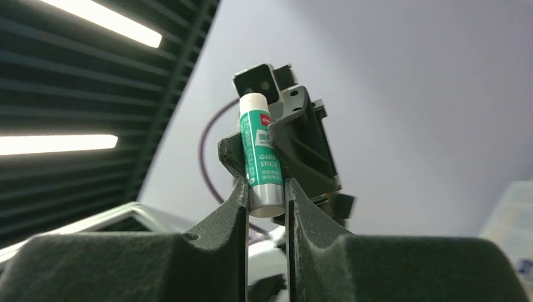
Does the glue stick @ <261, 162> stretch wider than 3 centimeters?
no
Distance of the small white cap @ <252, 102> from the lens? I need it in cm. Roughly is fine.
17 centimeters
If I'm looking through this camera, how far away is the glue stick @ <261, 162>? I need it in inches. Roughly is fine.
6 inches
